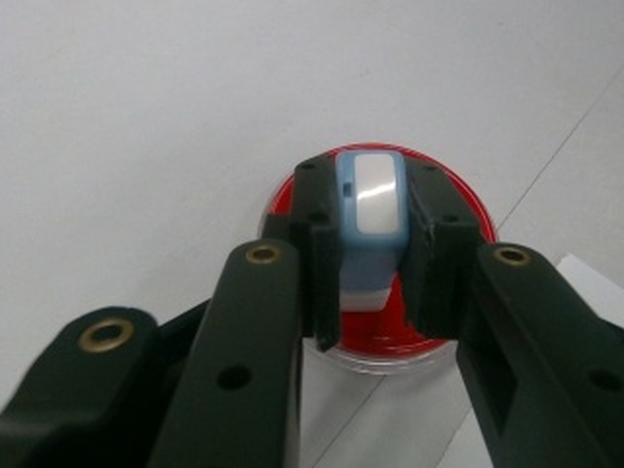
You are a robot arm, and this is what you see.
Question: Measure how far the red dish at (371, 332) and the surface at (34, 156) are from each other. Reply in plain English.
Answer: approx 14.0 cm

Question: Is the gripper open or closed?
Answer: Closed on an object

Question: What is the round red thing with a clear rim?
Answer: It looks like a shallow round dish or lid.

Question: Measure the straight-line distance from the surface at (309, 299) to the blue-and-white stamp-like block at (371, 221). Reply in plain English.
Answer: It's about 2.3 cm.

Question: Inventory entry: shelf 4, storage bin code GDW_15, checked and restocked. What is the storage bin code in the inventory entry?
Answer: GDW_15

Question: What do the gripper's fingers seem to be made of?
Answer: They seem to be made of dark, hard plastic.

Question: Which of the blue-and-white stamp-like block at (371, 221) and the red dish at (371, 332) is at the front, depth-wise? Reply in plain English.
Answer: The nearer one is the blue-and-white stamp-like block.

